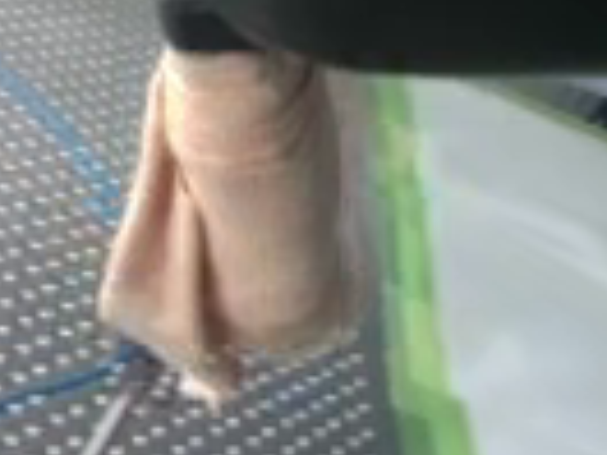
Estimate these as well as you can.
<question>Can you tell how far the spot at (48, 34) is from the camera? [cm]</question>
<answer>That's 92.8 cm.</answer>
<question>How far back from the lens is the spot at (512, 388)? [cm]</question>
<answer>Somewhere near 86.5 cm.</answer>
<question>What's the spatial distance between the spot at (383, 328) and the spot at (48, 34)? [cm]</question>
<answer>approx 29.6 cm</answer>
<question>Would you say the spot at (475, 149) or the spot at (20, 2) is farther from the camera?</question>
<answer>The spot at (475, 149) is further.</answer>
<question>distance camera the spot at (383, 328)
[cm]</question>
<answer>It's about 84.4 cm away.</answer>
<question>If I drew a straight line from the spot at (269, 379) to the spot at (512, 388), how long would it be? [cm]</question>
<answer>I get 18.2 cm.</answer>
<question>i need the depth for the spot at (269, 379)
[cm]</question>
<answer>The camera is 76.2 cm from the spot at (269, 379).</answer>
